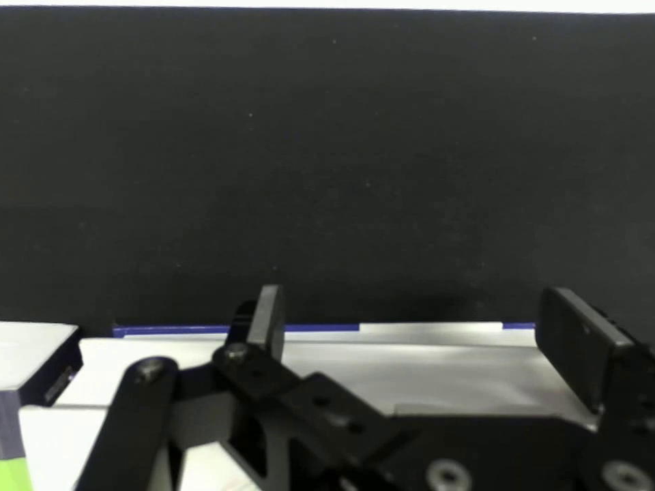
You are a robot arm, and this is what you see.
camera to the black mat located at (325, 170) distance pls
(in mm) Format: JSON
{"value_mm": 172}
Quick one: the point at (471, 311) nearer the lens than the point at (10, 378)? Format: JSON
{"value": false}
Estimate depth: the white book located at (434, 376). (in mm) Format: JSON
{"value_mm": 170}
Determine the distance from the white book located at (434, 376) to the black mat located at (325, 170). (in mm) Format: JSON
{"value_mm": 85}
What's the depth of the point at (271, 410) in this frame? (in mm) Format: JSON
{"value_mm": 93}
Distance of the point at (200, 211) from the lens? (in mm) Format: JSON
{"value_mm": 177}
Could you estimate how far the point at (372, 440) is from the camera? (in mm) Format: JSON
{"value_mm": 79}
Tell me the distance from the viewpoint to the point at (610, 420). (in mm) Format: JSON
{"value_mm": 83}
